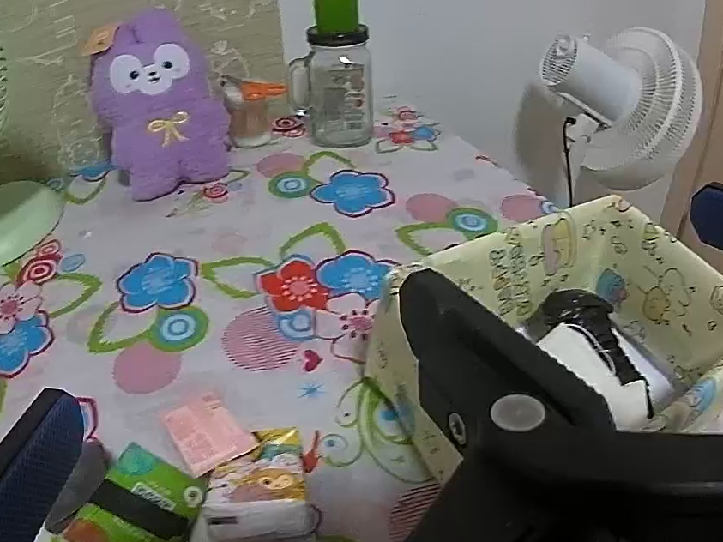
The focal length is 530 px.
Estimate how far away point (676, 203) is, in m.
1.17
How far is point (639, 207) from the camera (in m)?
1.21
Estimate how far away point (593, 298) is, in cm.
31.3
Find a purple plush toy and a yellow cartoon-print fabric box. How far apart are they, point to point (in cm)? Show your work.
Purple plush toy: at (156, 102), depth: about 55.1 cm
Yellow cartoon-print fabric box: at (676, 304), depth: about 28.3 cm
Gap across the image: about 45.0 cm
Depth gap = 55.1 - 28.3 = 26.8 cm
Straight-line distance = sqrt(gap across the image^2 + depth gap^2) = sqrt(45.0^2 + 26.8^2) = 52.4 cm
